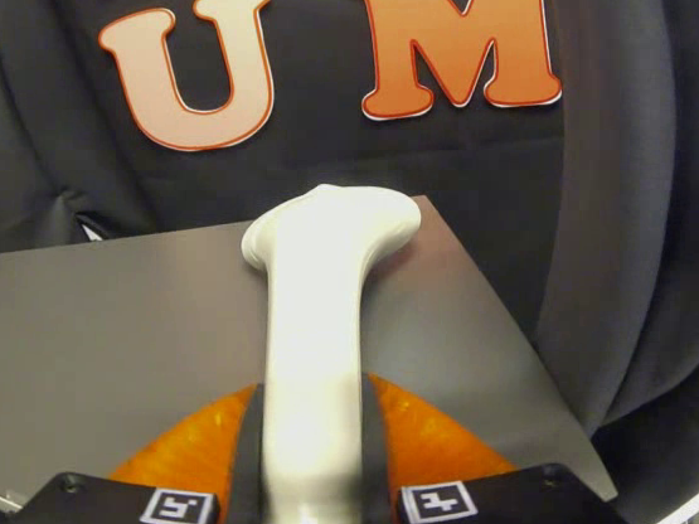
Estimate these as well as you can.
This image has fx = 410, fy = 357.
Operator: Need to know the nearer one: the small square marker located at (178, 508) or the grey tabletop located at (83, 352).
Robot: small square marker
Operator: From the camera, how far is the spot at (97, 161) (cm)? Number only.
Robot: 72.6
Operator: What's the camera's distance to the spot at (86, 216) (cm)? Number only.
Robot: 78.9
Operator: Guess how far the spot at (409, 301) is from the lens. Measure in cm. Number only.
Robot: 23.2
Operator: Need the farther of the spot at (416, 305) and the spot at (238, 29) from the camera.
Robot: spot at (238, 29)
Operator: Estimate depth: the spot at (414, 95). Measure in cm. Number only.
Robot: 62.1
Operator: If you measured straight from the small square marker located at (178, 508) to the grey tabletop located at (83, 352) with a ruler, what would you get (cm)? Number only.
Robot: 19.9
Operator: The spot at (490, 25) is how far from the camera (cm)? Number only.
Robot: 54.1
